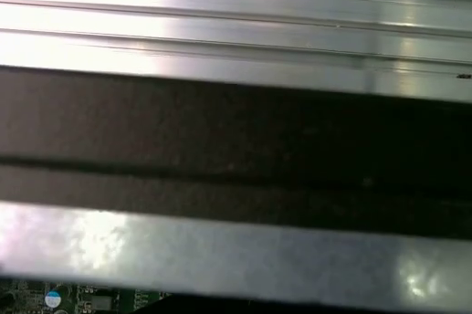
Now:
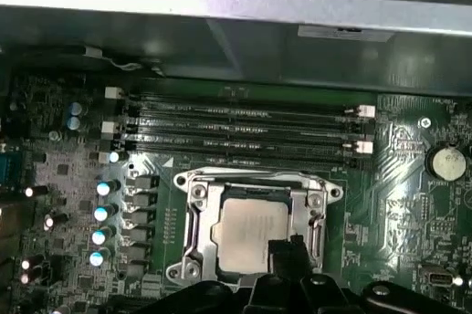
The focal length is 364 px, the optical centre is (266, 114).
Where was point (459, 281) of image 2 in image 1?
out of view
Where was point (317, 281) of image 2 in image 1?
on the gripper
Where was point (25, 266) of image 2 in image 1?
out of view
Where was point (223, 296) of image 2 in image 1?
on the gripper
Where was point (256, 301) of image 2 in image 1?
on the gripper
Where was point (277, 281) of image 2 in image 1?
on the gripper
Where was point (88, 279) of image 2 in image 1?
out of view
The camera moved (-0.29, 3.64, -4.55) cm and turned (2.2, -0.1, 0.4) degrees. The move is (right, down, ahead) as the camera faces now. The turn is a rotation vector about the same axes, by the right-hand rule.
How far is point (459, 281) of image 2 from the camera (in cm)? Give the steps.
Same point in image 1: out of view, so can't triangulate
Depth ≈ 20.4 cm
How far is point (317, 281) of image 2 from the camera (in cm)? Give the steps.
Same point in image 1: it moves with the camera, so can't triangulate
Depth ≈ 11.2 cm
